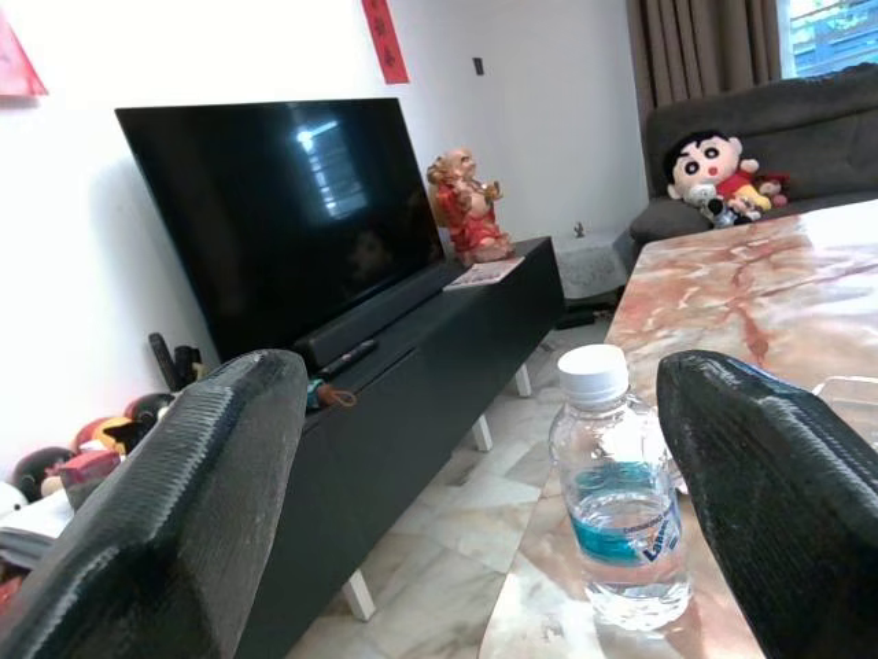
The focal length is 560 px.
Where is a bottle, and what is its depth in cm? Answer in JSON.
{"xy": [611, 456], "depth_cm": 24.2}
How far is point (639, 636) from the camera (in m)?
0.256
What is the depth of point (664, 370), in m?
0.101
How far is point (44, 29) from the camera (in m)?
1.061
